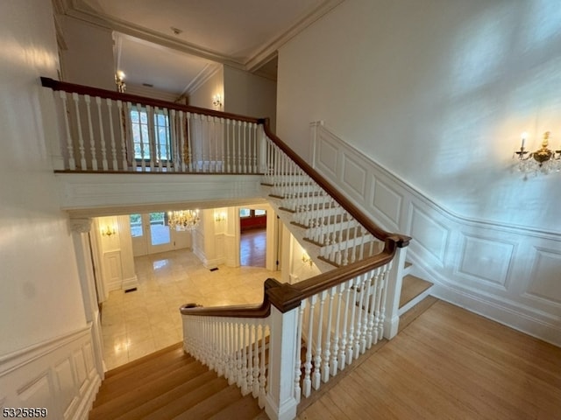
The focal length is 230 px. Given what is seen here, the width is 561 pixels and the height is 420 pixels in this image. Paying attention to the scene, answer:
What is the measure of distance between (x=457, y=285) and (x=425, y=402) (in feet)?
5.20

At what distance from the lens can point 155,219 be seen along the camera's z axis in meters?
8.38

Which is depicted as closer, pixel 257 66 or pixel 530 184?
pixel 530 184

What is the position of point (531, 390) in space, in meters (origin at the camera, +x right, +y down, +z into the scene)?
(1.74, 1.25, 1.60)

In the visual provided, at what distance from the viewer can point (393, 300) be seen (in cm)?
203

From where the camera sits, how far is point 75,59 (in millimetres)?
3715

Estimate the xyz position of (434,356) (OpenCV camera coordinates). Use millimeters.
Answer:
(1251, 1194, 1886)

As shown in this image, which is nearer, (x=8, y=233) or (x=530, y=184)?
(x=8, y=233)

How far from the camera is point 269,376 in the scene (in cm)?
138

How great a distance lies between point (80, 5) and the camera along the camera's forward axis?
3518mm

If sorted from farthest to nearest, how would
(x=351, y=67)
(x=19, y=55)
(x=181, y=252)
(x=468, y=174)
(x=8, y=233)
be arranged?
1. (x=181, y=252)
2. (x=351, y=67)
3. (x=468, y=174)
4. (x=19, y=55)
5. (x=8, y=233)

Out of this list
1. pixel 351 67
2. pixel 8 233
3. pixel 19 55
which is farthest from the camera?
pixel 351 67

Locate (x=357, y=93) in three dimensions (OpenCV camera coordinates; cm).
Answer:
(112, -171, 339)

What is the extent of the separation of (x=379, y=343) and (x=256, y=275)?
4.86 meters

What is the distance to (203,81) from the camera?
19.7 feet

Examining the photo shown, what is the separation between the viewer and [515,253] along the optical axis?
225 centimetres

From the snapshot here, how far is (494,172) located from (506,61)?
1039 mm

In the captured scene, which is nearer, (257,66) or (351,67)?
(351,67)

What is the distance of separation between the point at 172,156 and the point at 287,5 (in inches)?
113

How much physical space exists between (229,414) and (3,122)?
2251mm

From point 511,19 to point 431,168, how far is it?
1.44 m

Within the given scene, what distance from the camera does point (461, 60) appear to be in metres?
2.45

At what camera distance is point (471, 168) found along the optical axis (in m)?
2.47
